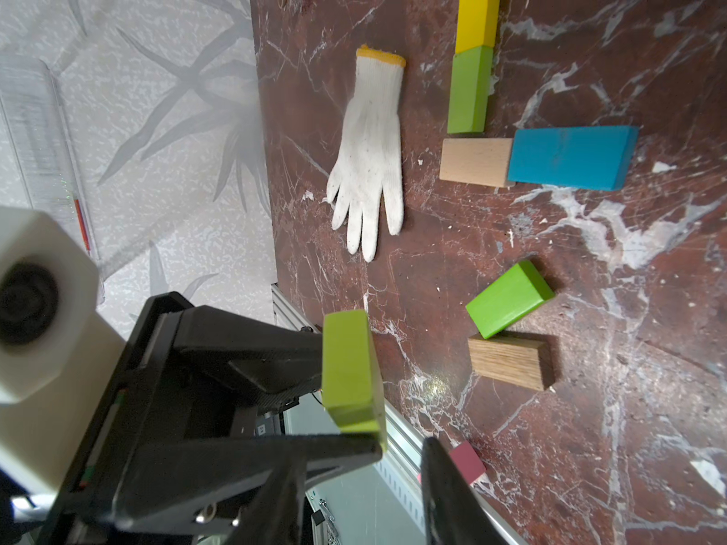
(1) How far does the camera sit from the point at column 617, row 313, in cm?
Solution: 18.0 cm
(2) Looking at this photo, what's the depth of the white glove at column 370, row 156, in cm?
Solution: 33.7 cm
(3) Which is farther out, the point at column 611, row 310 or the point at column 500, row 227?
Solution: The point at column 500, row 227
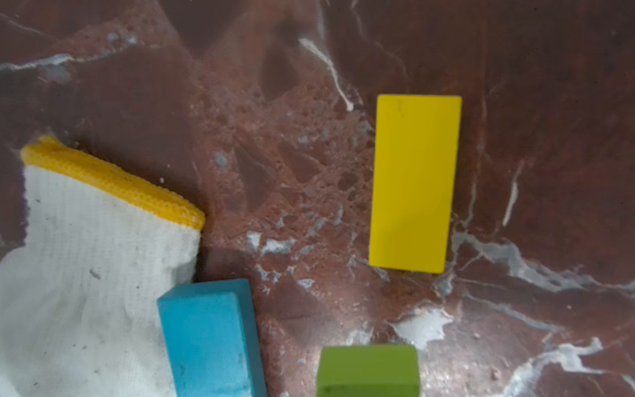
(4) How far does the camera sit from the red marble tabletop at column 627, row 80, in cm?
Solution: 9.0 cm
(5) Looking at this photo, what's the depth of the yellow block at column 413, row 184, in cm?
Solution: 10.2 cm
(6) Which is farther out, the white knitted glove at column 73, row 345 or the lime green block at column 367, row 387?
Solution: The white knitted glove
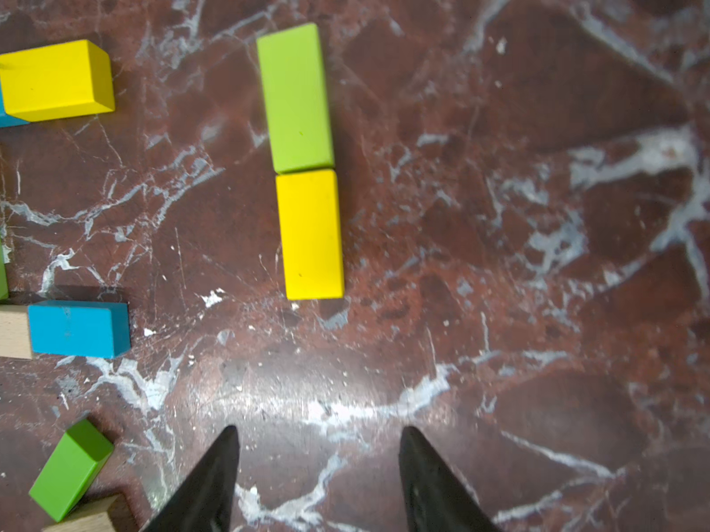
(7) How far does the camera sit from the yellow block at column 310, row 235, in cm?
Solution: 15.1 cm
(8) Looking at this photo, what's the depth of the green block at column 295, row 98, in cm?
Solution: 14.4 cm
